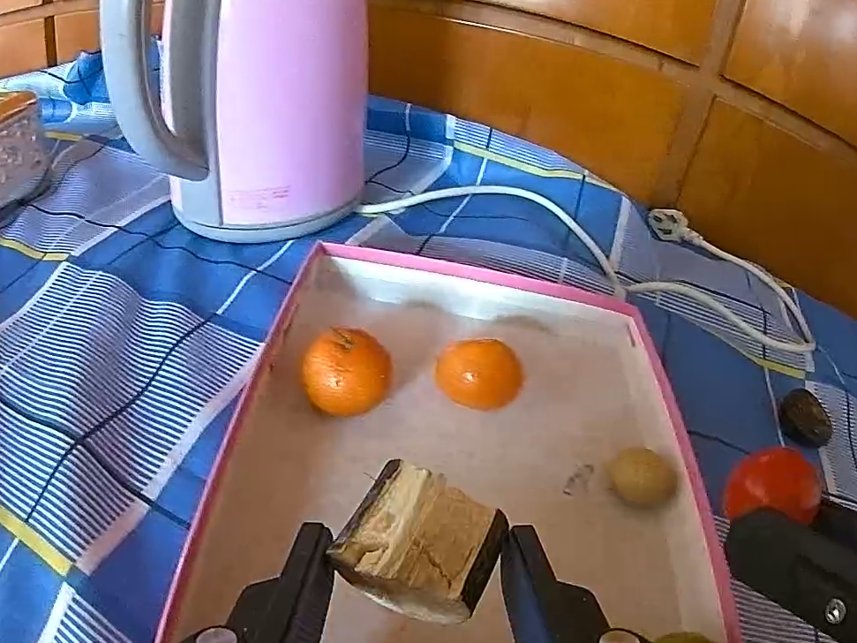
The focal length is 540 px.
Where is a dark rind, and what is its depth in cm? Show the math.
Location: (420, 539)
Endpoints: (358, 507), (486, 587)
Size in the image = √((486 - 358)² + (587 - 507)²) = 151 px
Physical size ≈ 3.1 cm
Depth = focal length × physical size / size in the image = 540 × 3.1 / 151 = 11.1 cm
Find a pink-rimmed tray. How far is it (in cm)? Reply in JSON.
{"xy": [473, 283], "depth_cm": 29.5}
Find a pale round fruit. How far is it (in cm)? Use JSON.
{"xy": [642, 476], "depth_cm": 21.8}
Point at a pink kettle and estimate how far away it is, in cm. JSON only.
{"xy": [251, 54], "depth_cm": 24.9}
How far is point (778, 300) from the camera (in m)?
0.392
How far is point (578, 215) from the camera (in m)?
0.431
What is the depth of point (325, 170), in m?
0.325
